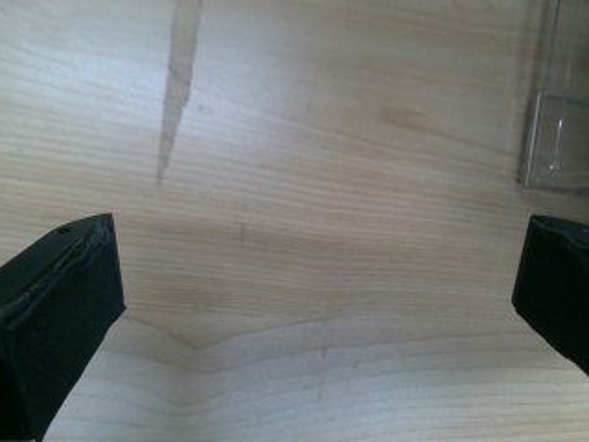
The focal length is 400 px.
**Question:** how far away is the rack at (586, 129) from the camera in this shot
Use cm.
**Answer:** 20.6 cm

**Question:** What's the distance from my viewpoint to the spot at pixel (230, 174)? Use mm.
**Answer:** 163 mm

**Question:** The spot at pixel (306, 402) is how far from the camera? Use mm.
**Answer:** 180 mm

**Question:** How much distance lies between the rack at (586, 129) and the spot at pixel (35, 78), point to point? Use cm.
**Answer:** 25.0 cm

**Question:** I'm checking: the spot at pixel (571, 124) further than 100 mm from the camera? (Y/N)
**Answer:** Y

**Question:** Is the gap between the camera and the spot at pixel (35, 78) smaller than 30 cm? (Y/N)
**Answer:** Y

